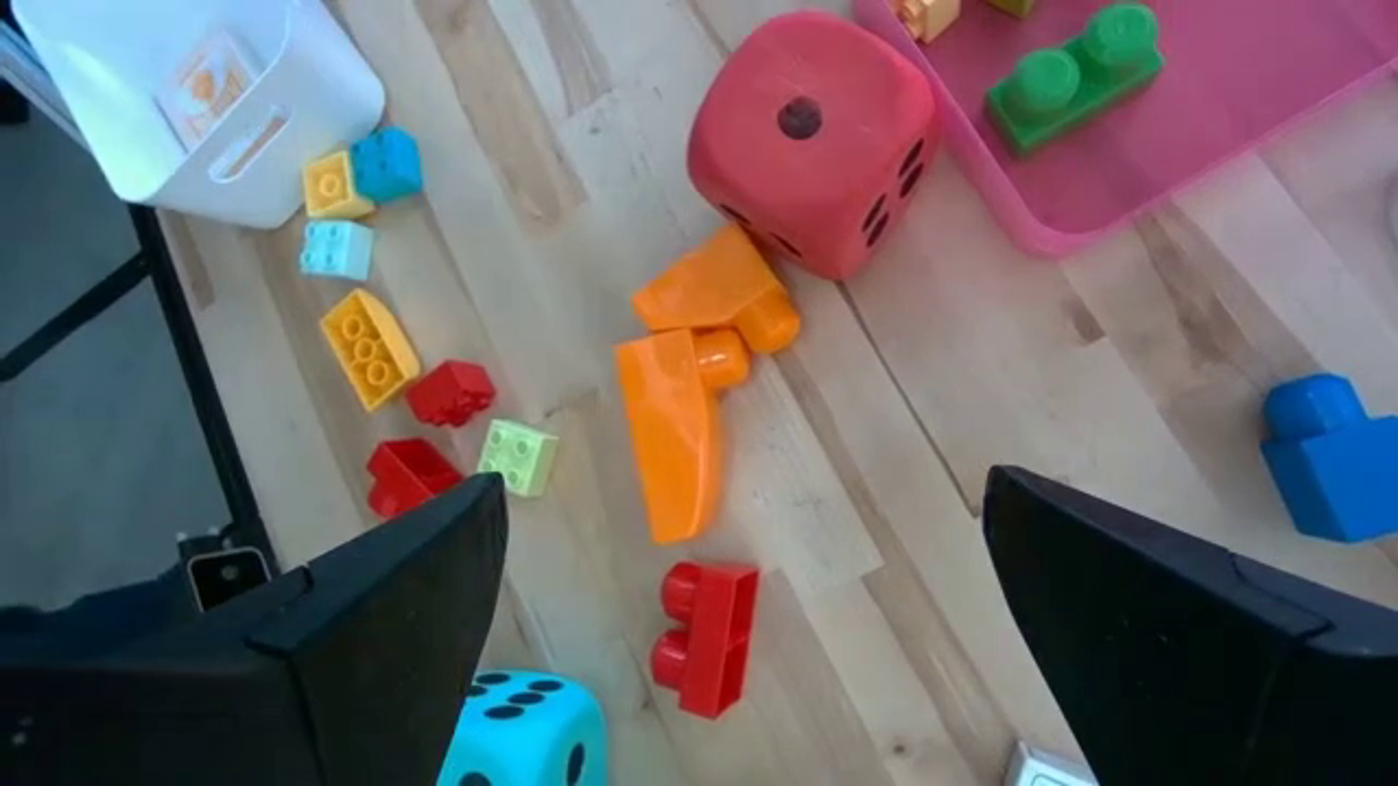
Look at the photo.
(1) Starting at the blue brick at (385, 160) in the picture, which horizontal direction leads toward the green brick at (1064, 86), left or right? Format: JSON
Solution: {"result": "right"}
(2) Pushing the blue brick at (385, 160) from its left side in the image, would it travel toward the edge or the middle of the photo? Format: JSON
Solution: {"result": "the middle"}
